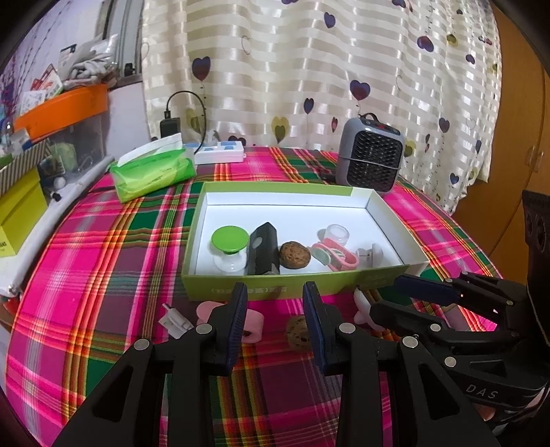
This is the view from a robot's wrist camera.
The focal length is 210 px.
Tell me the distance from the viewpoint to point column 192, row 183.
The depth is 319 millimeters.
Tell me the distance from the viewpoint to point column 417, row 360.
The depth is 53 millimeters.
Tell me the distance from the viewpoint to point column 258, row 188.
The depth is 266 millimeters.
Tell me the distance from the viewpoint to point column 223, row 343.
The depth is 73 millimeters.
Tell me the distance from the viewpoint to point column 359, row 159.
The depth is 312 millimeters.
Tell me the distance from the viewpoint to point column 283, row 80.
The depth is 434 millimeters.
